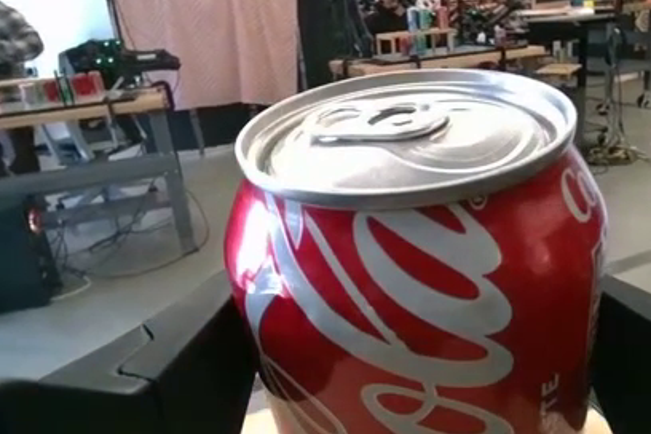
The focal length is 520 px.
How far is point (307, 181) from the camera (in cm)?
7.4
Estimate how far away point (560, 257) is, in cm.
7.1
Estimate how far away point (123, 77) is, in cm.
273.9
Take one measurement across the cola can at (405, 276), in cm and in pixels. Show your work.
True size ≈ 5.7 cm
Edges: (228, 276), (602, 276)
Apparent size = 602 - 228 = 374 px
